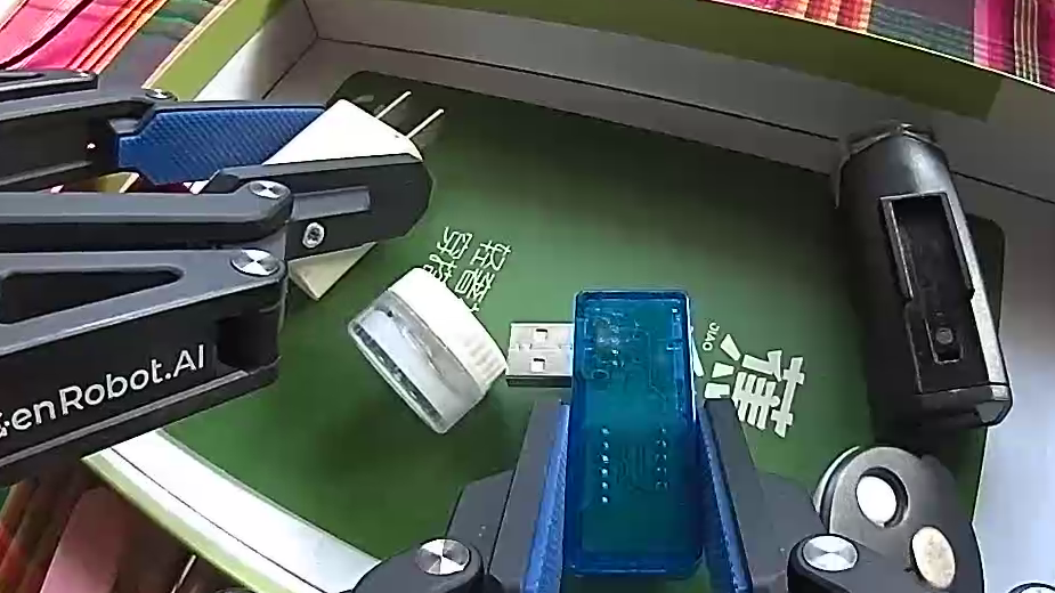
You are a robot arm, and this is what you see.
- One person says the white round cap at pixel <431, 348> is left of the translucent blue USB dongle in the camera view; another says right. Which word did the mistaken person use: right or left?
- right
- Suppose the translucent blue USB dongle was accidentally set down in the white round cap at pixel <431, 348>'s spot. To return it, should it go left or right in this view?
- right
